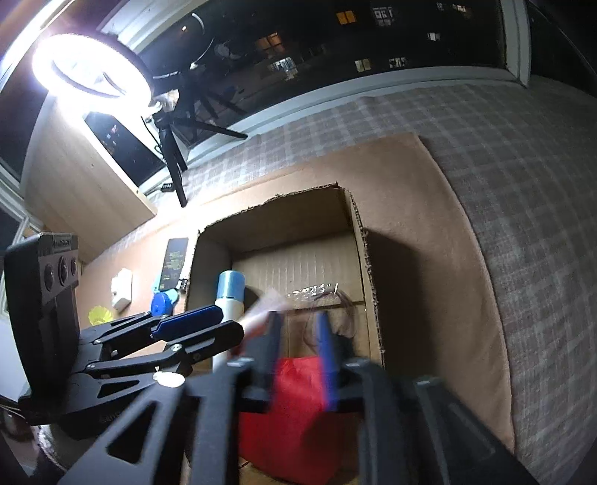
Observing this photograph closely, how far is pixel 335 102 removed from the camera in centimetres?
36.9

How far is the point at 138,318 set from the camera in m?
0.153

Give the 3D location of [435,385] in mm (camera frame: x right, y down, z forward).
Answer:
(47, 44, 61)

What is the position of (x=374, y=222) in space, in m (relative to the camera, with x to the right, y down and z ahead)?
(0.079, -0.038, 0.233)

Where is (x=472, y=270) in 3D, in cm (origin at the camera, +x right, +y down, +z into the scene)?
(16.1, 1.1, 17.1)

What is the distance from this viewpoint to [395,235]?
0.712ft

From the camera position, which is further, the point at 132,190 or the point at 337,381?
the point at 132,190

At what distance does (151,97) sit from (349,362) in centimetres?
39.3

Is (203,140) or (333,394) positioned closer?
(333,394)

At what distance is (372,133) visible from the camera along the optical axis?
0.297m

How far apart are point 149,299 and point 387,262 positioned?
37.6 centimetres

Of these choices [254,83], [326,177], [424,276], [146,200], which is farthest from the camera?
[146,200]

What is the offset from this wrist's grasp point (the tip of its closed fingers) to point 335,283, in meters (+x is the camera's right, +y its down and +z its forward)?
(0.033, -0.013, 0.087)

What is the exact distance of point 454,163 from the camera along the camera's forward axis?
0.223 m

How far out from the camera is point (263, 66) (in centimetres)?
33.1

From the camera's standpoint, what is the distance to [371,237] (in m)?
0.228

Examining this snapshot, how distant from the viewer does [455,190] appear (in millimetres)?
210

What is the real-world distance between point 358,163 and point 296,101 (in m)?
0.244

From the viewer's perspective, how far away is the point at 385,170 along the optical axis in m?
0.254

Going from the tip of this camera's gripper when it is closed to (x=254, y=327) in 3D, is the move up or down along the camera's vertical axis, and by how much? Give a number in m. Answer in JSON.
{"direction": "down", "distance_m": 0.020}

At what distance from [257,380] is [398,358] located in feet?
0.474

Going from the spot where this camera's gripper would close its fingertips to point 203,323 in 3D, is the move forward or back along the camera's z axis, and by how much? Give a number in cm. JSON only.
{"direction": "forward", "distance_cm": 3.5}

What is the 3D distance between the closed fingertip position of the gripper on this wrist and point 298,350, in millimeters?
88

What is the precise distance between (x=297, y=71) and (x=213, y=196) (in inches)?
11.84

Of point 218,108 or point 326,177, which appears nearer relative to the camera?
point 326,177

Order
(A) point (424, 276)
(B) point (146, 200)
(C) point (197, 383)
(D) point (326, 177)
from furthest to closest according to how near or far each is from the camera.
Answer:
(B) point (146, 200), (D) point (326, 177), (A) point (424, 276), (C) point (197, 383)

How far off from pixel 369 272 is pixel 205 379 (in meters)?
0.116
